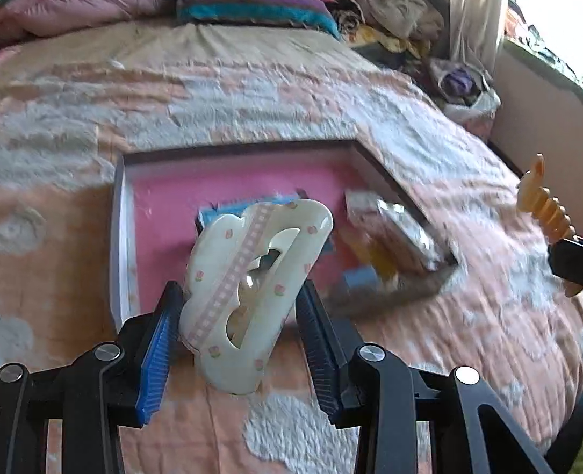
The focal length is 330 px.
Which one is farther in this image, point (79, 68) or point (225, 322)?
point (79, 68)

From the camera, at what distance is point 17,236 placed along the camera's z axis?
0.816 ft

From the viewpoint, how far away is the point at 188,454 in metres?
0.18

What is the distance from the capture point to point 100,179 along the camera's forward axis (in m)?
0.33

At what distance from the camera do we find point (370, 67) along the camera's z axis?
845mm

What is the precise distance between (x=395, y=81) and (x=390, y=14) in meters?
1.03

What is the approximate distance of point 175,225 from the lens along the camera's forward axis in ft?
1.02

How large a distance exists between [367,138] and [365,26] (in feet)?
4.40

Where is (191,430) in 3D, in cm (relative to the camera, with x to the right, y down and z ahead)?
(-6.2, 13.3, 19.0)

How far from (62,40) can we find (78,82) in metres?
0.56

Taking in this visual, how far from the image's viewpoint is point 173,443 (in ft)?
0.59

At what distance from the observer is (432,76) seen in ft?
4.58

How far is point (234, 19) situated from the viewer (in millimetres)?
963

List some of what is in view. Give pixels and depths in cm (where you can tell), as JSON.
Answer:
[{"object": "bed", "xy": [34, 244], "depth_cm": 24.9}, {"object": "open box", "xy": [126, 212]}]

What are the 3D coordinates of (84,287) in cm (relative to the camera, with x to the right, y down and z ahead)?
(-17.3, 4.7, 23.9)

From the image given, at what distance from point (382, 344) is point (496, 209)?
325mm

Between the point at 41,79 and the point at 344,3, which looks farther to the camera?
the point at 344,3

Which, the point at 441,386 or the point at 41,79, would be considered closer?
the point at 441,386
